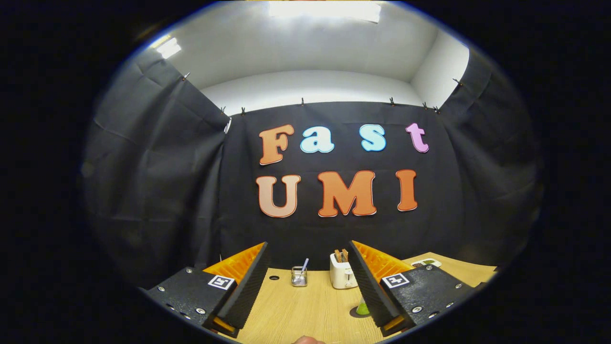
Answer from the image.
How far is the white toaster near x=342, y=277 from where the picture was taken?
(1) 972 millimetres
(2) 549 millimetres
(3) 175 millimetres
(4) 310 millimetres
(2)
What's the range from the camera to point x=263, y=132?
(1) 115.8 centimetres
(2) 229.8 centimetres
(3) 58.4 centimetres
(1)
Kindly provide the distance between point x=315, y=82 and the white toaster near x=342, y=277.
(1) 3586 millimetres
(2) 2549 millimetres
(2)
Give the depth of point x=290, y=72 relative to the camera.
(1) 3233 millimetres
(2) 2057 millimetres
(2)
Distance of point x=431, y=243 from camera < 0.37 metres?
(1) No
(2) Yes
(1)
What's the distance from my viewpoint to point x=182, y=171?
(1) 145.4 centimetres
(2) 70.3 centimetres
(2)
